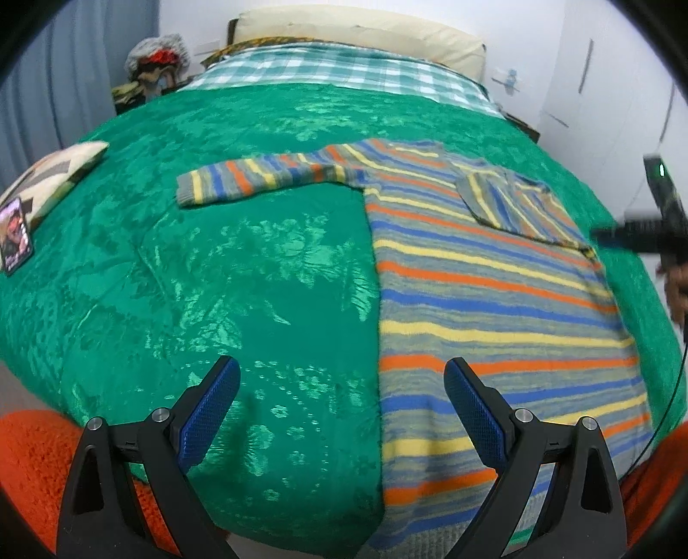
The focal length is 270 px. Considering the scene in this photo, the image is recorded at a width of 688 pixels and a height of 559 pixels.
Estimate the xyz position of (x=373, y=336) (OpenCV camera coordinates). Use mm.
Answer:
(22, 34, 173)

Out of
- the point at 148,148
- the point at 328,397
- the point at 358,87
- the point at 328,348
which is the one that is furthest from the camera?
the point at 358,87

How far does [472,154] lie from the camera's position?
43.7 centimetres

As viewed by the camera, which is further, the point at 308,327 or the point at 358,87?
the point at 358,87

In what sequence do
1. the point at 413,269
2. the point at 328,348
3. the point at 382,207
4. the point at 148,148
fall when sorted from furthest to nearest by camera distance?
the point at 148,148
the point at 382,207
the point at 413,269
the point at 328,348

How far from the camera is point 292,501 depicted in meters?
0.10

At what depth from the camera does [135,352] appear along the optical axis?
0.14 metres

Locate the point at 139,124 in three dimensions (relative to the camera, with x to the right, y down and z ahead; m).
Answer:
(-0.619, -0.497, 0.521)

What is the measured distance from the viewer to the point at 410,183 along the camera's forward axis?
31.1 cm

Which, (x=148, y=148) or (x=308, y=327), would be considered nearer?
(x=308, y=327)

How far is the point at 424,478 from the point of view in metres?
0.11

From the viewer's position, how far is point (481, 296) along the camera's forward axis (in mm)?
203

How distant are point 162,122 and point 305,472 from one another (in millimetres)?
804

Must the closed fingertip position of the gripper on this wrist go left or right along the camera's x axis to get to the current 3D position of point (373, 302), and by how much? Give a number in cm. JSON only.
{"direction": "right", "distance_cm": 2.5}

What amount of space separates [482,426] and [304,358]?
4.34 inches

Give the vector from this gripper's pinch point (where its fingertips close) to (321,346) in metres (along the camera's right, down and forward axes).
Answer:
(-0.012, 0.004, 0.034)

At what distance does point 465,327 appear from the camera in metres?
0.18

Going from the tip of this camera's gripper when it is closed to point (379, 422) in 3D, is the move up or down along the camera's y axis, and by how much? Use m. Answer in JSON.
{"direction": "down", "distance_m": 0.043}

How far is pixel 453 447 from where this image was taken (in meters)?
0.12

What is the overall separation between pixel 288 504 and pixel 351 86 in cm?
123.5

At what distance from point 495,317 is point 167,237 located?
30.3 cm

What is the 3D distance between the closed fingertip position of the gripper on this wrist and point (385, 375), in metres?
0.04

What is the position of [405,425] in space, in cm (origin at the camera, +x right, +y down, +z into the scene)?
(3.5, 7.5, 12.5)

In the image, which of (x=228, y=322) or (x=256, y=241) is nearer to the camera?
(x=228, y=322)

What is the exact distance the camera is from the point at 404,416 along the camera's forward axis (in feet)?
0.42

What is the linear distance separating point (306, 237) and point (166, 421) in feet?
0.62

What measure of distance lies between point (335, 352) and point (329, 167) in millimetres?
220
